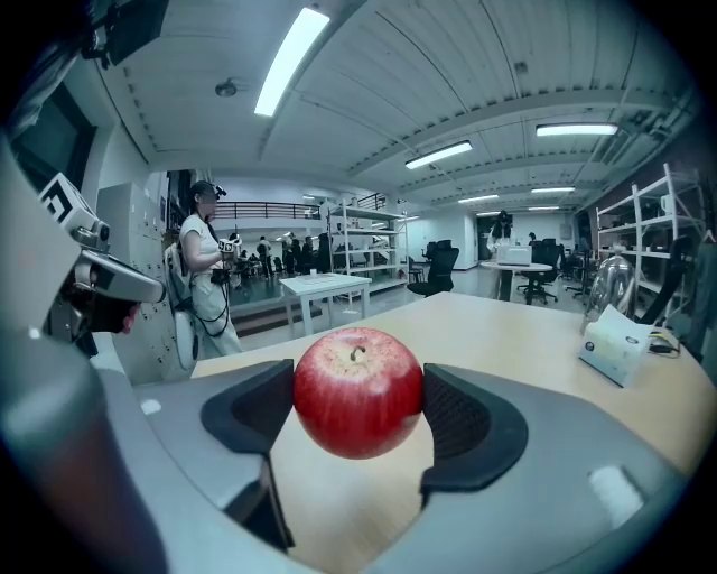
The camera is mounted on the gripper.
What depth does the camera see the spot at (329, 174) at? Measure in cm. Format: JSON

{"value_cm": 320}

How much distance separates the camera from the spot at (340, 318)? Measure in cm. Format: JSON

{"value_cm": 252}

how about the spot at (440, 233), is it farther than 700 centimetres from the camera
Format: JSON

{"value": false}

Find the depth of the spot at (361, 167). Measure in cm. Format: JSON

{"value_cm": 311}

